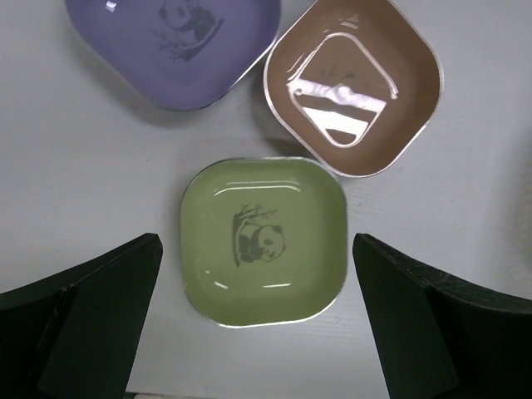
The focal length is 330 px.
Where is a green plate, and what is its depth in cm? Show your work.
Position in the image: (264, 220)
Edges: (181, 245), (346, 239)
Span in the image = sqrt((346 - 181)**2 + (245 - 239)**2) = 165 px
Real span ~ 14.7 cm
Depth = focal length * real span / span in the image = 330 * 14.7 / 165 = 29.4 cm
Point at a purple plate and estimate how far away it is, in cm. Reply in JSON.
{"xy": [181, 51], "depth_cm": 27.9}
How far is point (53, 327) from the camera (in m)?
0.08
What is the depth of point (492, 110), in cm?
33.8
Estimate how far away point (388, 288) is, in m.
0.11
